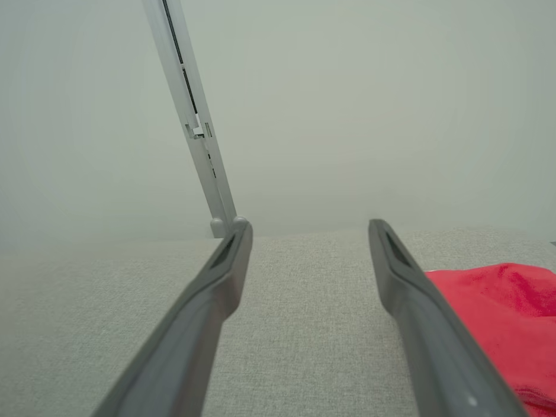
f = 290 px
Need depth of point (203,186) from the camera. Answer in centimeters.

81.1 centimeters

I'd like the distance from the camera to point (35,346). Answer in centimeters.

33.8 centimeters

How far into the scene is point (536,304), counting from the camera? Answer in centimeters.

24.4 centimeters

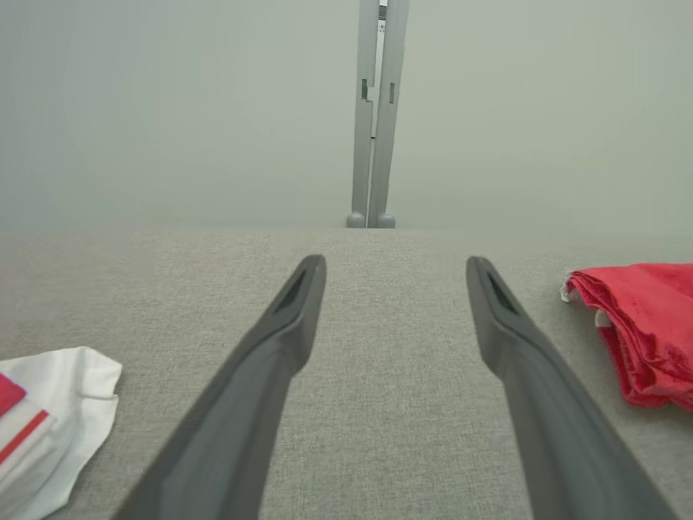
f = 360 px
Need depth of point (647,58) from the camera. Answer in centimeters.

60.9 centimeters

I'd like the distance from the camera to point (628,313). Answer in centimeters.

21.3 centimeters

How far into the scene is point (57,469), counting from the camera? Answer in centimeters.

17.5 centimeters

